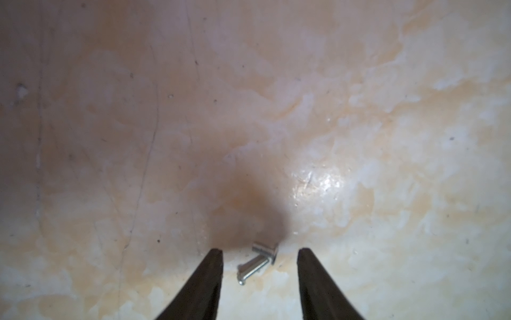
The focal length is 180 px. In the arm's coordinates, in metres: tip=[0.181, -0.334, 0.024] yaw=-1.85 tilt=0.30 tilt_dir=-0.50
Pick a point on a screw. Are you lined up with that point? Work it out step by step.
Screw: pixel (247, 269)
Where the gripper would land: (256, 239)
Offset right in the picture: about -0.005 m
Offset up in the picture: about -0.018 m
Picture right, in the arm's axes = (cos(yaw), sin(yaw)) = (cos(-1.85), sin(-1.85)) = (-0.276, -0.961)
Picture up, in the arm's axes = (-sin(yaw), cos(yaw)) = (0.961, -0.276)
Move = offset right * picture right + offset up * picture up = -0.005 * (-0.276, -0.961) + (-0.018) * (0.961, -0.276) = (-0.016, 0.010) m
New position = tip + move = (0.181, -0.334) + (-0.016, 0.010) = (0.165, -0.324) m
Length of the move = sqrt((-0.016)^2 + 0.010^2) = 0.019 m
Lined up (within 0.02 m)? 0.019 < 0.02, so yes
